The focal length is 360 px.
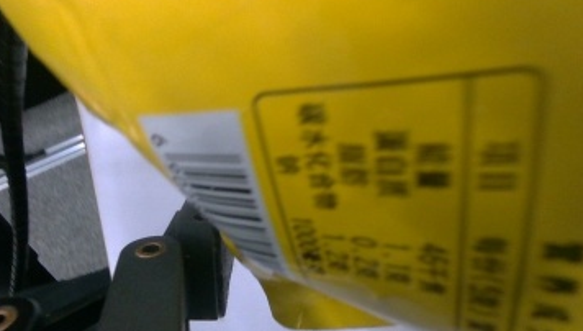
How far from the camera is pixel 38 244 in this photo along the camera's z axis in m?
1.003

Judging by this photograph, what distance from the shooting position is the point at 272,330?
0.150 m

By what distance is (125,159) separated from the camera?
0.214 meters

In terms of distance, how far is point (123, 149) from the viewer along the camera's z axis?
8.61 inches

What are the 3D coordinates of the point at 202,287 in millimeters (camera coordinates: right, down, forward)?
(-22, 30, 85)

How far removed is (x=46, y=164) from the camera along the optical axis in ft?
3.728

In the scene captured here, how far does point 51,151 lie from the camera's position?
1.153 meters

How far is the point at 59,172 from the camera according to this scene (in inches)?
44.82

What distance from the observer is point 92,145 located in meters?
0.224

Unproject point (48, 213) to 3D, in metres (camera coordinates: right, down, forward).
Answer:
(-0.751, 0.149, 1.055)

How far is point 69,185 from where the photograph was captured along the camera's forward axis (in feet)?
3.629

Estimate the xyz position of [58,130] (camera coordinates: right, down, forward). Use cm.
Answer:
(-80.8, -12.2, 119.0)
